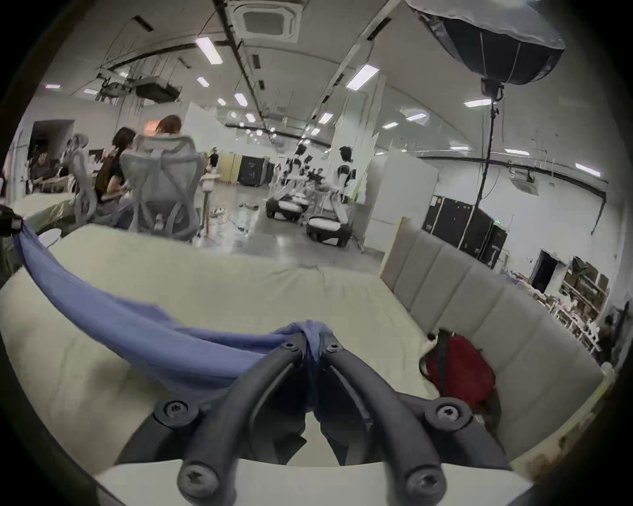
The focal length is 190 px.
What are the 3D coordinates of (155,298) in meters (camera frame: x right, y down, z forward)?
(-0.494, 0.139, 0.424)

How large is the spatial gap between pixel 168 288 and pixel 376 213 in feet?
9.426

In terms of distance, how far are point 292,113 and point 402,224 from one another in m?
6.823

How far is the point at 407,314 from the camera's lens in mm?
715

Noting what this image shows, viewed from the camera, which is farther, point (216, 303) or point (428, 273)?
point (428, 273)

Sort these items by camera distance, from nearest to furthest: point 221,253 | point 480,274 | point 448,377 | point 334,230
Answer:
point 448,377 → point 480,274 → point 221,253 → point 334,230

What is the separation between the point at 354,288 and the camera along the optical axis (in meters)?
0.827

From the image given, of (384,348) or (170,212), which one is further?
(170,212)

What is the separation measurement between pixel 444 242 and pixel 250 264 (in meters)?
0.809

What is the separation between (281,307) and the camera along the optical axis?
0.594 metres

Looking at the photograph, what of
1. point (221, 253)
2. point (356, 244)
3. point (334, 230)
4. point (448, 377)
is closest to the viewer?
point (448, 377)

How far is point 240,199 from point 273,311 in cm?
409.9

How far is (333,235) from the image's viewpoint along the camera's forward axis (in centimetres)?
279.8

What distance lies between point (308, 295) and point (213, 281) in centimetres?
35.4

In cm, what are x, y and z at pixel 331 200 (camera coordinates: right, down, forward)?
(23.0, -82.0, 279.9)

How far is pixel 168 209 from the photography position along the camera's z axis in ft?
2.798

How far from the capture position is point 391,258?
3.055 ft

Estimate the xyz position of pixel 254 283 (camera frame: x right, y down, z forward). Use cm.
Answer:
(-23.2, 11.2, 66.8)

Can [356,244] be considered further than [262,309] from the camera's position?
Yes

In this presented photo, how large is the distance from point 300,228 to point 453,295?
2.879m

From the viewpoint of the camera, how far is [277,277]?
2.467ft

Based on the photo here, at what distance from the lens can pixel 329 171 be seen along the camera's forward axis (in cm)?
257.6

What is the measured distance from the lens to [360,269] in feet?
7.480
